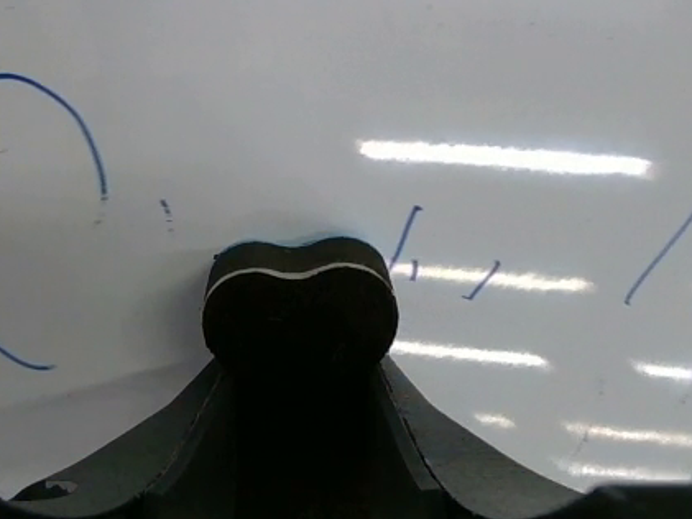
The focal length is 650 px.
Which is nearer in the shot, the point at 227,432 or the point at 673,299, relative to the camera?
the point at 227,432

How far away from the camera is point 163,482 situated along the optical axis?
75mm

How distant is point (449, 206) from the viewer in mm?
146

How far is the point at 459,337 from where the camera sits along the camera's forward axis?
15.8cm

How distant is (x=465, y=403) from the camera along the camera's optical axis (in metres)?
0.166

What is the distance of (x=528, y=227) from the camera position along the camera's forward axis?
0.491 feet

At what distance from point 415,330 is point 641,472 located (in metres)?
0.082

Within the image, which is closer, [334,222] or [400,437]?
[400,437]

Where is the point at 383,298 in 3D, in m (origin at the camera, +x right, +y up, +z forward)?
(0.008, -0.008, 0.132)

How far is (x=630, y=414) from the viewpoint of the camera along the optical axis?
0.172m

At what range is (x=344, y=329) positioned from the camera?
0.132m

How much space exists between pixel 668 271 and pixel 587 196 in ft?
0.100

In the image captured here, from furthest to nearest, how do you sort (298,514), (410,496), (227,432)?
(298,514) > (227,432) > (410,496)

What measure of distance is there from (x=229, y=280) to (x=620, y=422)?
0.113m

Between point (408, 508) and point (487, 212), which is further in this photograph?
point (487, 212)

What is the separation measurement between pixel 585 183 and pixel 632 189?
0.037 ft

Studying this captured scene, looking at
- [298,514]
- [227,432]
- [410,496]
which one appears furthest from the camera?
[298,514]

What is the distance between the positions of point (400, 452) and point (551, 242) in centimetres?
7.9

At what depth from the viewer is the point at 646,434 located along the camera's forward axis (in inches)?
6.92

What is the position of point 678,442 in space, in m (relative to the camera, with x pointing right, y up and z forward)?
(0.091, -0.050, 0.179)

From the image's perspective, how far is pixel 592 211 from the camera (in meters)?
0.150

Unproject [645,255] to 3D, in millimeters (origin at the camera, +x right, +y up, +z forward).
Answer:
(70, 1, 156)
